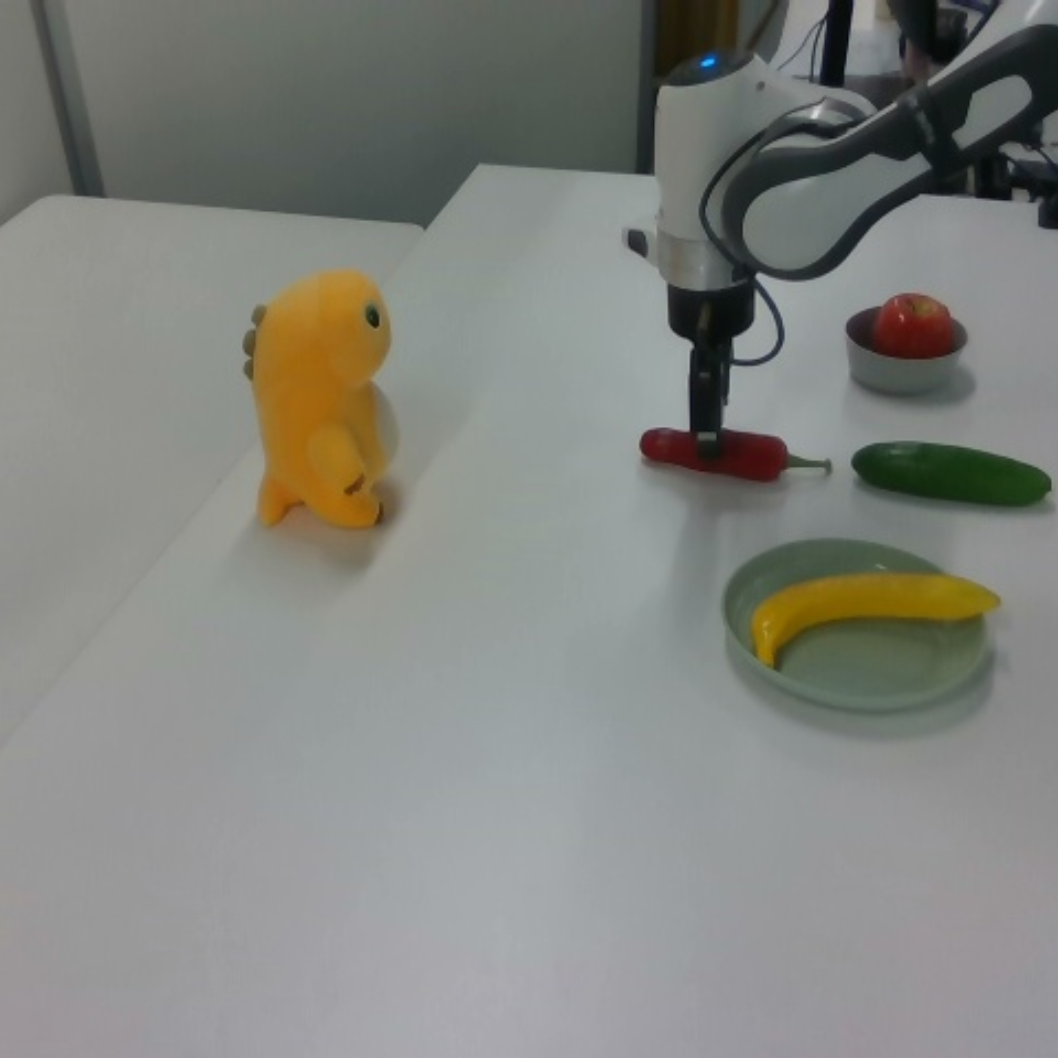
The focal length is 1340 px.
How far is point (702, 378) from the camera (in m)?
1.16
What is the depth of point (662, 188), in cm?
110.4
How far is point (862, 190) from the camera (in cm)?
94.8
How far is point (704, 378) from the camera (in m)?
1.16
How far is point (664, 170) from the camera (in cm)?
108.7
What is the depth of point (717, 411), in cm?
117.4
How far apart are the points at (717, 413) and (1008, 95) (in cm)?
36.4
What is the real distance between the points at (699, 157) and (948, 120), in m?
0.20
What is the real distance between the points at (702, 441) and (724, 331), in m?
0.11
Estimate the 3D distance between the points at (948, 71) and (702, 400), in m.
0.35
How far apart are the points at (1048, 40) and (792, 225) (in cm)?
19.5
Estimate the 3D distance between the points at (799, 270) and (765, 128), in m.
0.13
